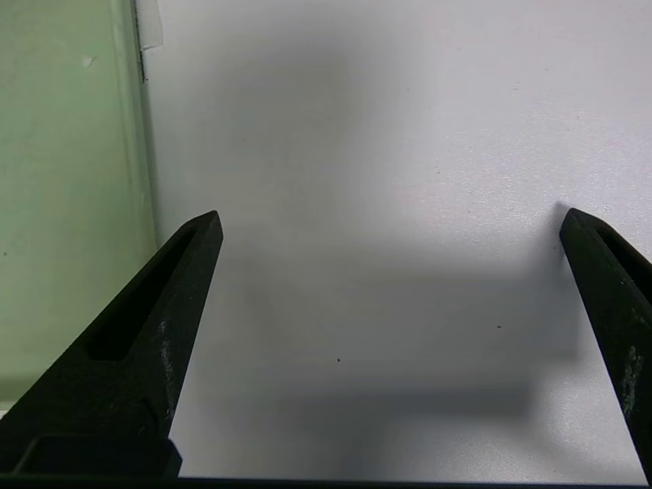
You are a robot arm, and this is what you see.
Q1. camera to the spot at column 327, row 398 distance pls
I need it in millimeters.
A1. 135 mm

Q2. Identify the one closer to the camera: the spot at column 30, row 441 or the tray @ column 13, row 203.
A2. the spot at column 30, row 441

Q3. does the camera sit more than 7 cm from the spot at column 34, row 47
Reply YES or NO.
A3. YES

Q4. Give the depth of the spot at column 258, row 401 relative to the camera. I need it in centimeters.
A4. 14.0 cm

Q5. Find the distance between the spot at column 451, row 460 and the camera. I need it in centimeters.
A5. 12.8 cm

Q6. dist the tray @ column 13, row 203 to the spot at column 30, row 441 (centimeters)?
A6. 11.8 cm

